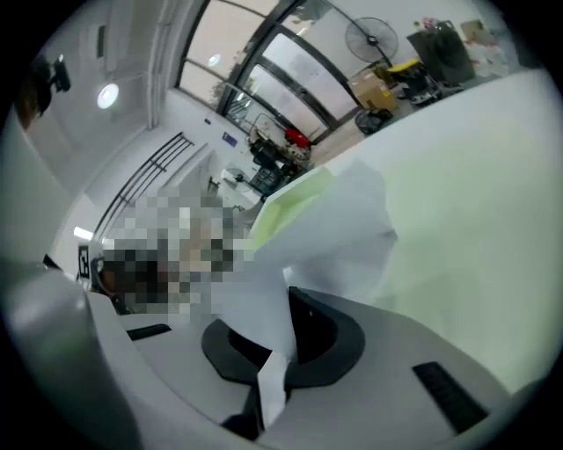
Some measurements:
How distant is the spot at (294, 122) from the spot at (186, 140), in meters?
about 3.466 meters
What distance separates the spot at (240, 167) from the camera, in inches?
about 152.2 inches
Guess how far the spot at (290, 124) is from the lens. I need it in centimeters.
about 275.2 centimeters
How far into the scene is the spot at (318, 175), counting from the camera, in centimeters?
about 24.2 centimeters
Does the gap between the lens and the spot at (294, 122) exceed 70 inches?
yes
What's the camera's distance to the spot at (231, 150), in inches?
about 134.4 inches
